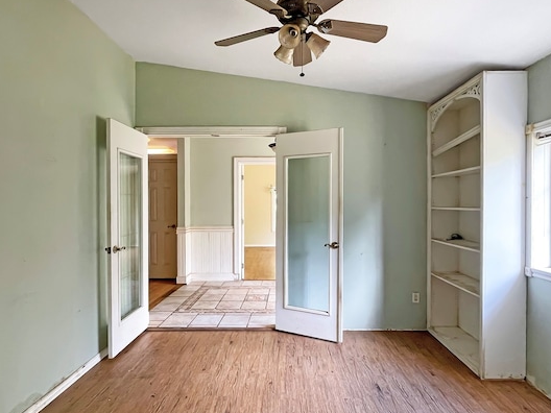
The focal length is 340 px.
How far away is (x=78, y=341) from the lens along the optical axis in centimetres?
262

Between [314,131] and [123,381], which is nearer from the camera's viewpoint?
[123,381]

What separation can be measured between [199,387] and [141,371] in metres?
0.57

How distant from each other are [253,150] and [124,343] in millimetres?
3728

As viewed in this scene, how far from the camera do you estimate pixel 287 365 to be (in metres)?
2.69

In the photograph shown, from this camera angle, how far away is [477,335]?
9.75 ft

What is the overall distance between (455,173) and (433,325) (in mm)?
1583

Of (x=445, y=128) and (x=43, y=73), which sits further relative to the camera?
(x=445, y=128)

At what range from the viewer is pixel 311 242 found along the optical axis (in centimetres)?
342

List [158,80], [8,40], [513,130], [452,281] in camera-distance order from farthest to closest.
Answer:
[158,80] > [452,281] > [513,130] > [8,40]

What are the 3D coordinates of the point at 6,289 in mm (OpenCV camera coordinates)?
(-1526, 477, 2003)

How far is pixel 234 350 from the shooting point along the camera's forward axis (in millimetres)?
2994

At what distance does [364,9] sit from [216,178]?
4184mm

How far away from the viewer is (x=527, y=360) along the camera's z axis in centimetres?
238

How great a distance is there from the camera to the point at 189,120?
3618 mm

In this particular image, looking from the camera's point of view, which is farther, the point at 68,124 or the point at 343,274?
the point at 343,274

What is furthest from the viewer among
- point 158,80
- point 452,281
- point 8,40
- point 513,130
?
point 158,80

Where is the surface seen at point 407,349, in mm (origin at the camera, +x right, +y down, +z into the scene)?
(1204, 1307, 2938)

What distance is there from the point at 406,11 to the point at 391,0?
5.7 inches

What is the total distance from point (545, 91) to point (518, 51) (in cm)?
34

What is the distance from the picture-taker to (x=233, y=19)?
97.1 inches

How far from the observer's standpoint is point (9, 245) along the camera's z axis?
2025 mm

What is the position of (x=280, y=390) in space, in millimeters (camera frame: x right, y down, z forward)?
(37, 1299, 2320)
